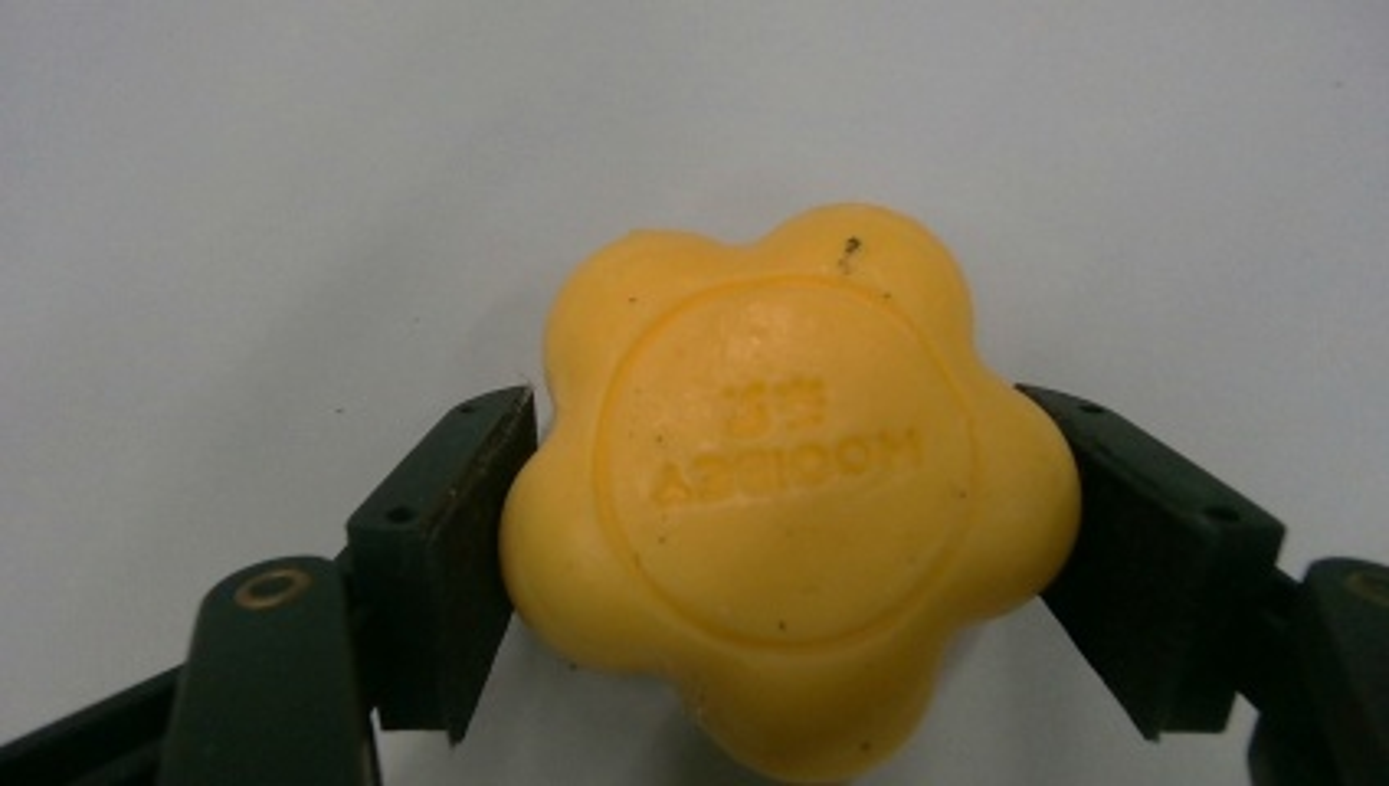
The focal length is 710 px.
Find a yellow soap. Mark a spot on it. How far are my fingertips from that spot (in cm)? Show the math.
Where the fingertips would meet: at (755, 440), depth ≈ 11.4 cm
Yellow soap: at (794, 499), depth ≈ 6.3 cm
Forward = object depth - fingertip depth = 6.3 - 11.4 = -5.1 cm
Right of the fingertips ≈ -0.1 cm
Down from the fingertips ≈ 0.2 cm
Distance = √(forward² + right² + down²) = √((-5.1)² + (-0.1)² + 0.2²) = 5.1 cm
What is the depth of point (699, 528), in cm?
6.2
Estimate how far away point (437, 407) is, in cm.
11.2
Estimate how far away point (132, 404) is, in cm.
11.4
